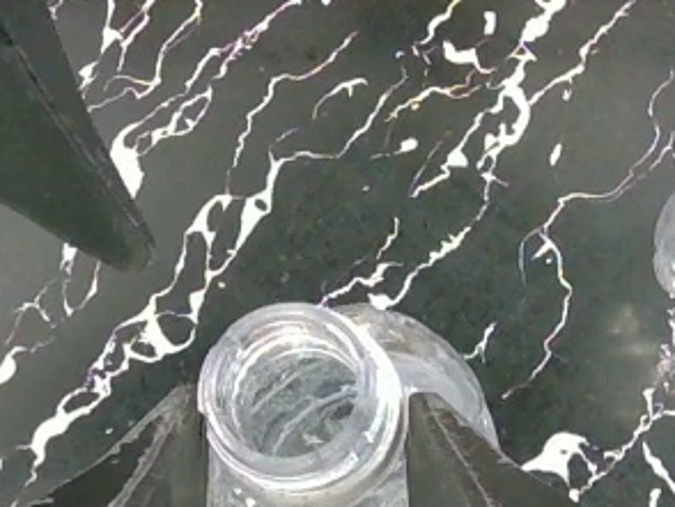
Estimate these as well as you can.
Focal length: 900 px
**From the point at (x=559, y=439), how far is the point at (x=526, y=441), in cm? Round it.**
about 1 cm

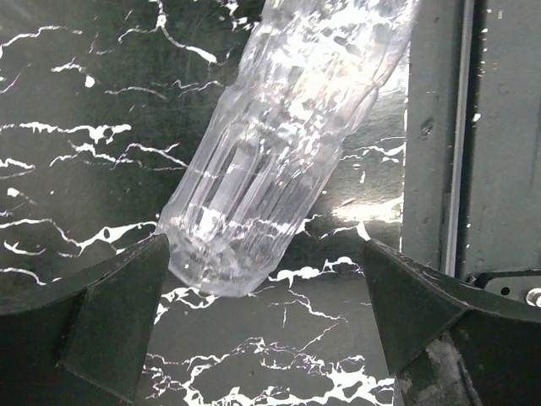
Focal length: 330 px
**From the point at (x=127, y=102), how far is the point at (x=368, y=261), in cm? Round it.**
about 17 cm

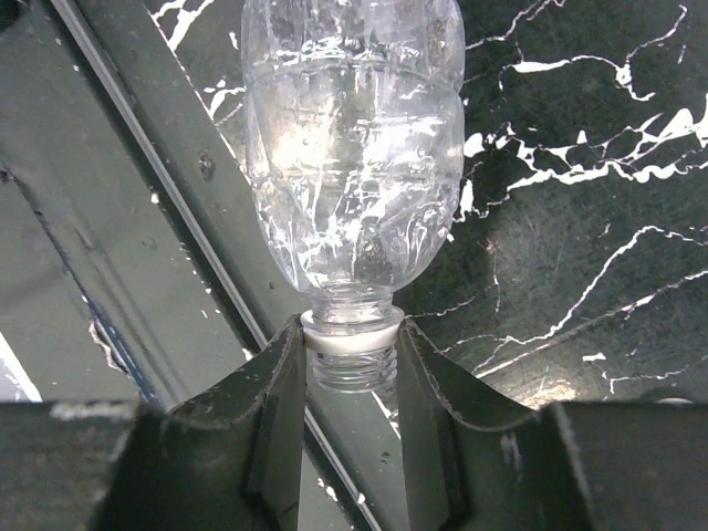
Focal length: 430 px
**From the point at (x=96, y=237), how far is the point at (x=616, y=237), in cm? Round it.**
about 23 cm

